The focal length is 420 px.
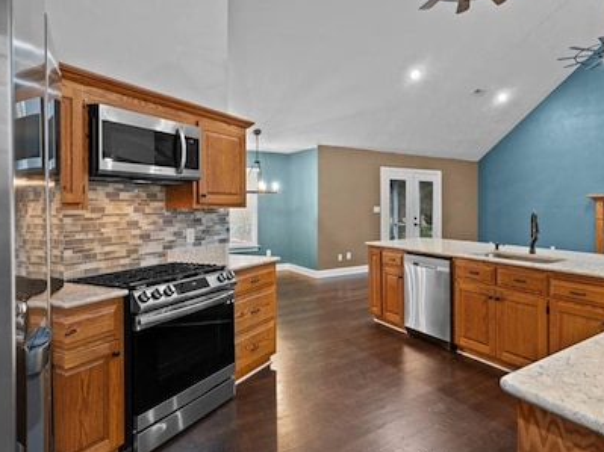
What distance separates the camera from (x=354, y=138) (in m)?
7.04

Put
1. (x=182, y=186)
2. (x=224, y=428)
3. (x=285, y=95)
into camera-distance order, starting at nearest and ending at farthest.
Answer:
(x=224, y=428), (x=182, y=186), (x=285, y=95)

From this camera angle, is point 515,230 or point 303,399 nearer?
point 303,399

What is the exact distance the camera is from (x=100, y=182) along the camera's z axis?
2.85 metres

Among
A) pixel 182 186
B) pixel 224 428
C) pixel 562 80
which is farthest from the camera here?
pixel 562 80

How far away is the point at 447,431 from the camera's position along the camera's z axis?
2.41 m

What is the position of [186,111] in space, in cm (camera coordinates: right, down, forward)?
(-78, -81, 299)

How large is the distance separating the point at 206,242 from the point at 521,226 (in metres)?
6.60

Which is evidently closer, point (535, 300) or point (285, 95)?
point (535, 300)

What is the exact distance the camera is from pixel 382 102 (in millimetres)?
6041

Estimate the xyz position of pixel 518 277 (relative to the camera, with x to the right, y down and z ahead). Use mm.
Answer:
(1654, 391, 3003)

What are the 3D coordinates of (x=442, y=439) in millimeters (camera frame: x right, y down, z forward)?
(809, 1203, 2347)

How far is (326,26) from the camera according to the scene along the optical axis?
14.4ft

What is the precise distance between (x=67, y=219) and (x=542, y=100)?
7.76 m

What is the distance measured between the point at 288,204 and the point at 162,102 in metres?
5.37

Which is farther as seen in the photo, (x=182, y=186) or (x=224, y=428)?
(x=182, y=186)

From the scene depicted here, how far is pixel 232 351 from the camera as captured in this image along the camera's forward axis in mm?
2950

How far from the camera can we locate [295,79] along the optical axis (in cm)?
521

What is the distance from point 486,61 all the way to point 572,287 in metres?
4.25

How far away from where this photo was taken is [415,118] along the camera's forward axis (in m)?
6.68

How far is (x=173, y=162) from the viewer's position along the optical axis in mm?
2790

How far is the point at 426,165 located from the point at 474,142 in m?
1.06

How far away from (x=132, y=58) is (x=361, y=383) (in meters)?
2.83
